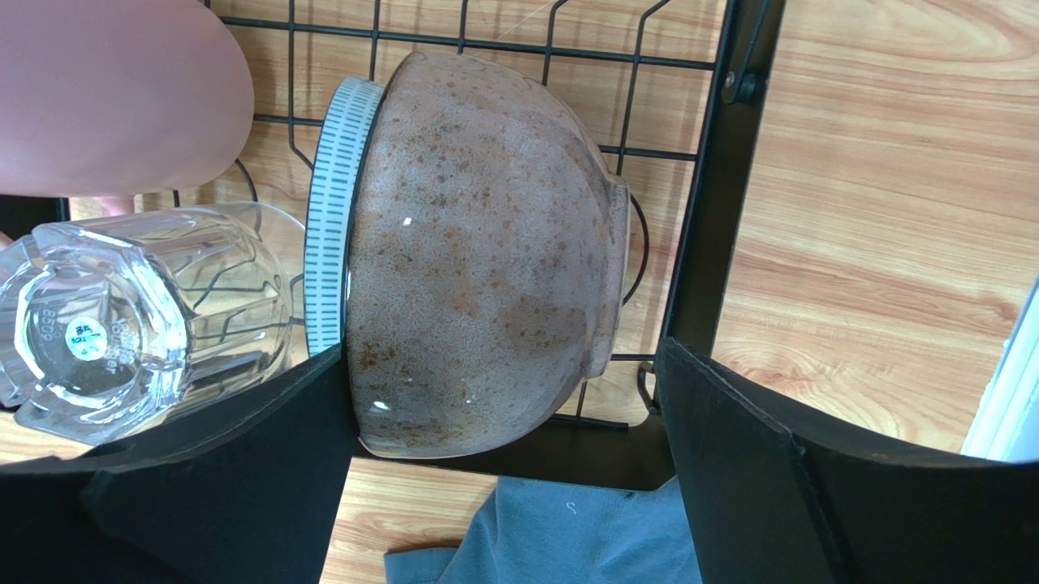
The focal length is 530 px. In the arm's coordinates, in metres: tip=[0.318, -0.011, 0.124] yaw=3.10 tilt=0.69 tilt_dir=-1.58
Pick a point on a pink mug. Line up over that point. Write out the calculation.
Pink mug: at (127, 82)
Going straight down, the gripper lands at: (510, 350)
Gap right in the image ~ -0.114 m
Gap up in the image ~ 0.078 m
Image right, in the arm's axes = (cos(yaw), sin(yaw)) = (cos(3.10), sin(3.10)) = (-0.999, 0.042)
Image up, in the arm's axes = (-sin(yaw), cos(yaw)) = (-0.042, -0.999)
Move = gap right * image right + gap up * image up = -0.114 * (-0.999, 0.042) + 0.078 * (-0.042, -0.999) = (0.111, -0.083) m
Goal = tip + move = (0.318, -0.011) + (0.111, -0.083) = (0.429, -0.094) m
Length of the move = sqrt(0.111**2 + (-0.083)**2) = 0.139 m
Lined up before the move (within 0.02 m)? 0.139 >= 0.02, so no
